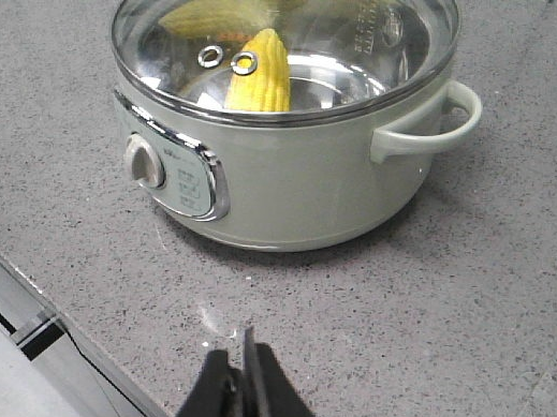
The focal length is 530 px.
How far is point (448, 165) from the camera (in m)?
0.46
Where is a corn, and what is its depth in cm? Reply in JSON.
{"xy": [199, 18], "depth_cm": 44.2}
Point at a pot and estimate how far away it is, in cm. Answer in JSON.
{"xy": [280, 120], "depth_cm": 30.1}
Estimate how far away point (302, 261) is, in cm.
40.8
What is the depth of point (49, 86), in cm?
59.0
